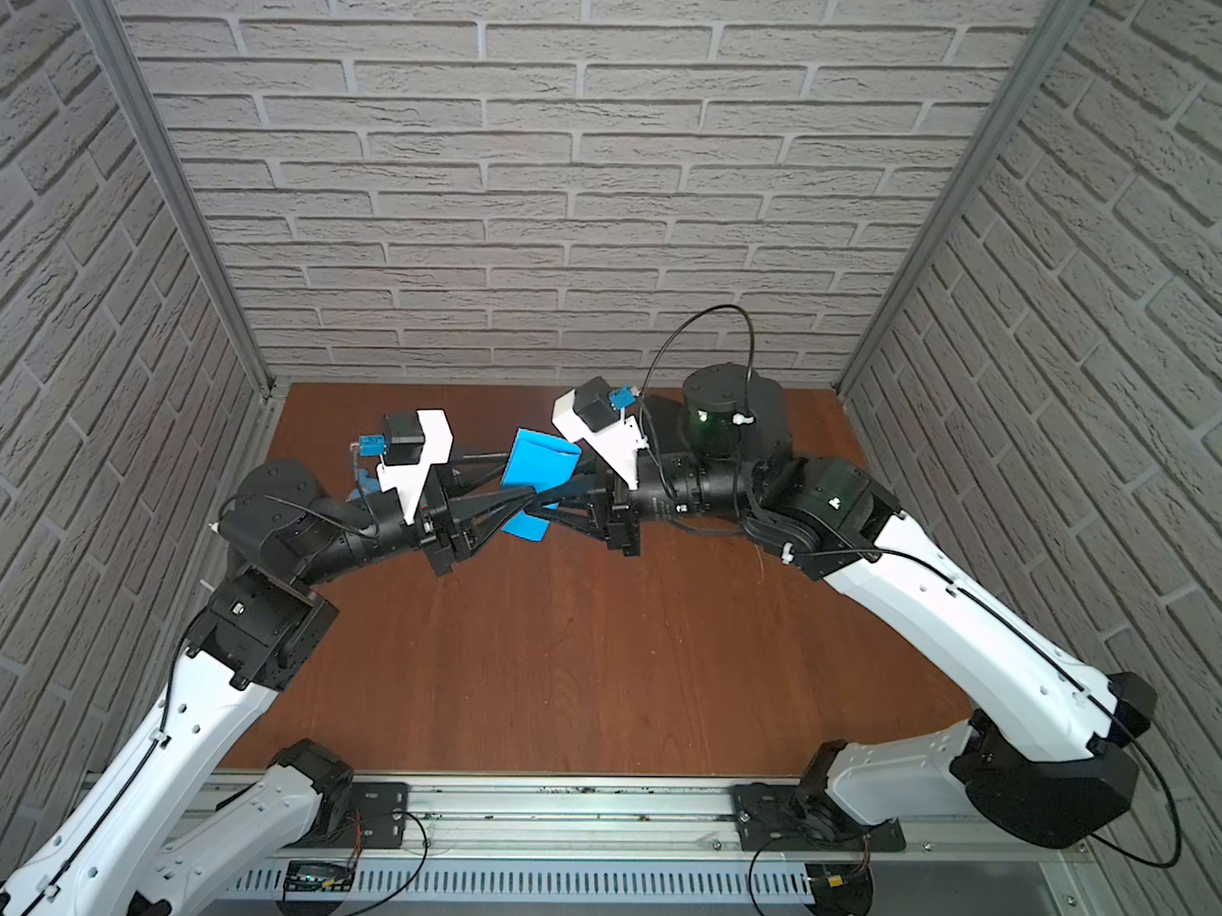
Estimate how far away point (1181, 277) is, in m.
0.620
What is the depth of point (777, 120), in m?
0.874
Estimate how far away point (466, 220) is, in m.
0.999
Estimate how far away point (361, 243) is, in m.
1.028
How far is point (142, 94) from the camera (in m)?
0.832
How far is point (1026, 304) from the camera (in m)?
0.816
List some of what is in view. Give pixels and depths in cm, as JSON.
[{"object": "left small circuit board", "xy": [334, 876], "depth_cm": 72.0}, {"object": "right small connector board", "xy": [841, 890], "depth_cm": 71.0}]
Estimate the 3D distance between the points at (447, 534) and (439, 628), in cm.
48.1
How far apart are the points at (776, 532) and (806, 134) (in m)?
0.719
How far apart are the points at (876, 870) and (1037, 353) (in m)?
0.679
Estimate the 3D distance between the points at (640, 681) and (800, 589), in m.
0.301
